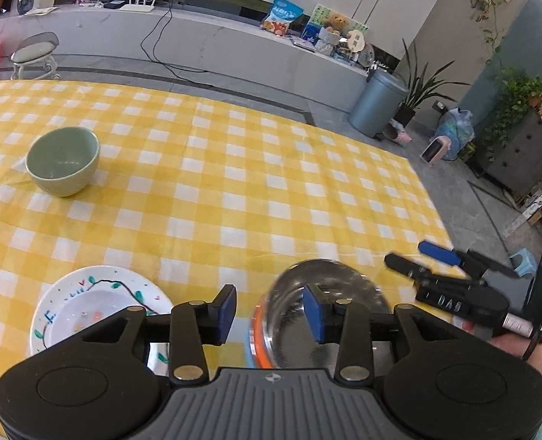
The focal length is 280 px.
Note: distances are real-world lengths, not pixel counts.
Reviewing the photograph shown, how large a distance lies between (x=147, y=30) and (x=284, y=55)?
788mm

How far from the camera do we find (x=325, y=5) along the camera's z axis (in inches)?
52.96

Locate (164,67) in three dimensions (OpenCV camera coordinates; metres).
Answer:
(-0.588, -0.846, 1.327)

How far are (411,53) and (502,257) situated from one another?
1.548m

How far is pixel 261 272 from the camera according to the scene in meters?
0.310

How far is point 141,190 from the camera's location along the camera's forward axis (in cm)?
31.8

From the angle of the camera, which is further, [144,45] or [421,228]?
[144,45]

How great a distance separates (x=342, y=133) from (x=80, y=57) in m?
1.614

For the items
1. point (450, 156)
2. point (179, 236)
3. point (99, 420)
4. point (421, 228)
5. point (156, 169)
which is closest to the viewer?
point (99, 420)

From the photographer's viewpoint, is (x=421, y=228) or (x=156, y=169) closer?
(x=156, y=169)

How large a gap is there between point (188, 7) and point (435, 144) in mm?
1798

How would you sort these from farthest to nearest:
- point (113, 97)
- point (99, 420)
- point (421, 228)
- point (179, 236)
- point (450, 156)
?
point (450, 156)
point (421, 228)
point (113, 97)
point (179, 236)
point (99, 420)

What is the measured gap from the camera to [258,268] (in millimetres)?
311

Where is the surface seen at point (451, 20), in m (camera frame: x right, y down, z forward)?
(1.279, -1.426, 1.316)

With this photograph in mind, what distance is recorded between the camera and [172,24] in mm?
1179

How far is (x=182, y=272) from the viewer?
0.276m

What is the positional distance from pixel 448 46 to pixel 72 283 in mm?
2376

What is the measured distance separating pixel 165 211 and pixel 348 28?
68.63 inches

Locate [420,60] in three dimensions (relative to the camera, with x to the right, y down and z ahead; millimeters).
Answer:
(1080, -1161, 1603)

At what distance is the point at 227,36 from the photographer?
1281mm

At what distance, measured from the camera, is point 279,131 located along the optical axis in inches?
19.93

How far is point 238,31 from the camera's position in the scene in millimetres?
1269
